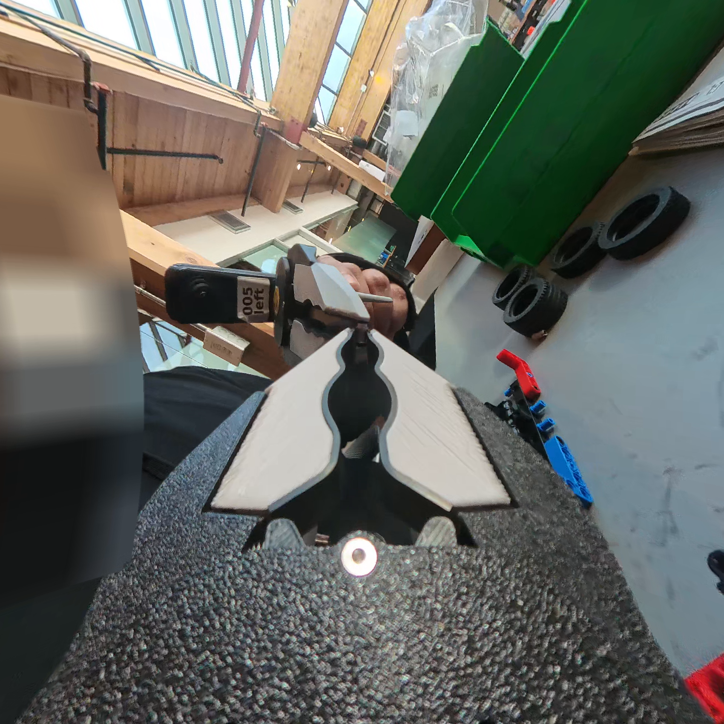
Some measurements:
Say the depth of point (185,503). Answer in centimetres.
6.3 cm
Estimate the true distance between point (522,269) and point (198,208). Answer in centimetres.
478.7 cm
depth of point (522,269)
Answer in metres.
0.274 m
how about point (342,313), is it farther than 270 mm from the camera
No
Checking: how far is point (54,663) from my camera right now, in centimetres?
18.0 cm
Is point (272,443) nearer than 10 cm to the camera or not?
Yes
